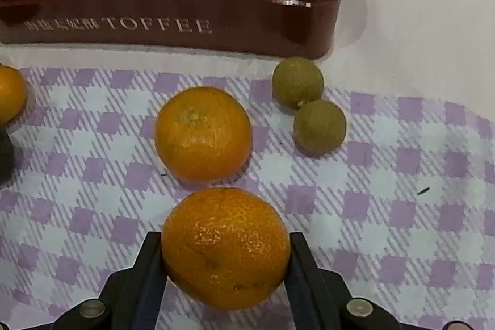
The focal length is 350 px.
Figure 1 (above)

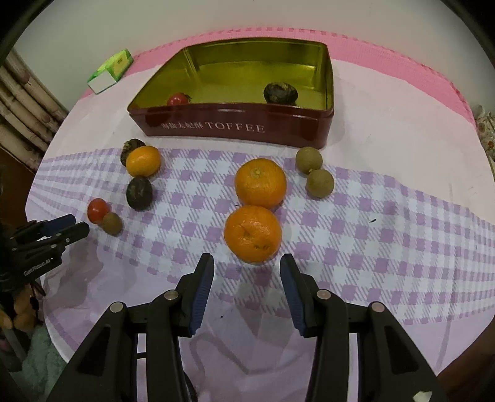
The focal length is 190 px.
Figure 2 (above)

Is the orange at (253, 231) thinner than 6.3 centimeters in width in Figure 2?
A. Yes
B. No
A.

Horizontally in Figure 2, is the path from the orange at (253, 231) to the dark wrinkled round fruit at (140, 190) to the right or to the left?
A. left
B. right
A.

